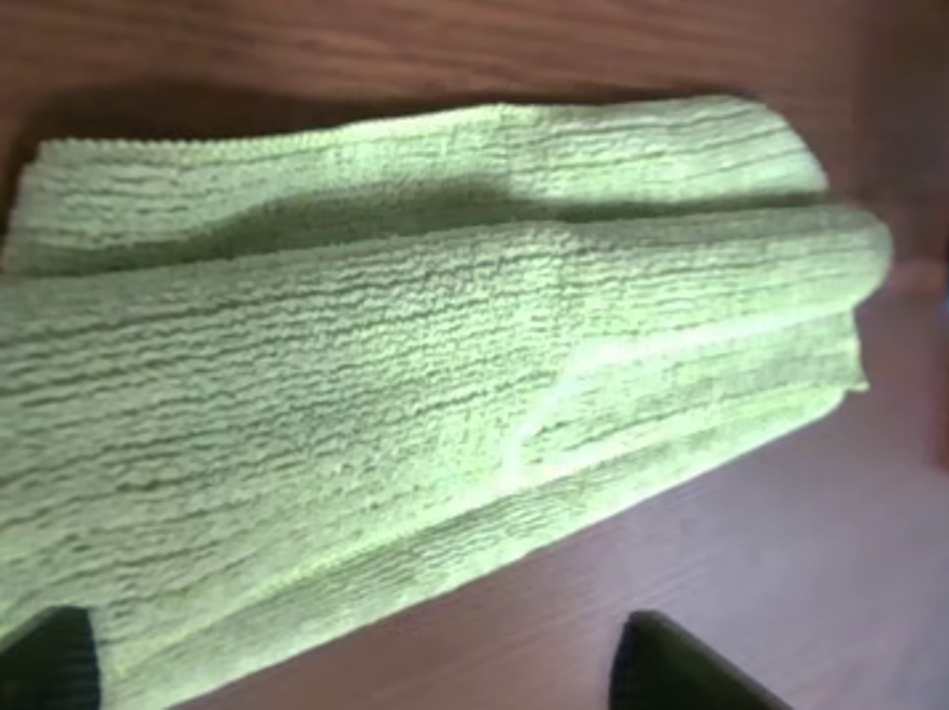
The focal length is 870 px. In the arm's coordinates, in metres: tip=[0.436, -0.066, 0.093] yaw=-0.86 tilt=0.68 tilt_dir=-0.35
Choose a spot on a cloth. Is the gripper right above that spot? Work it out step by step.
Cloth: at (344, 352)
Where the gripper would land: (97, 481)
Error right in the image ≈ 0.053 m
Error up in the image ≈ 0.020 m
Image right, in the arm's axes = (cos(yaw), sin(yaw)) = (cos(-0.86), sin(-0.86)) = (0.652, -0.758)
Image up, in the arm's axes = (-sin(yaw), cos(yaw)) = (0.758, 0.652)
Move = error right * image right + error up * image up = 0.053 * (0.652, -0.758) + 0.020 * (0.758, 0.652) = (0.050, -0.027) m
Goal = tip + move = (0.436, -0.066) + (0.050, -0.027) = (0.486, -0.093) m
Distance to move = sqrt(0.050^2 + (-0.027)^2) = 0.057 m
Lined up (within 0.02 m)? 0.057 >= 0.02, so no
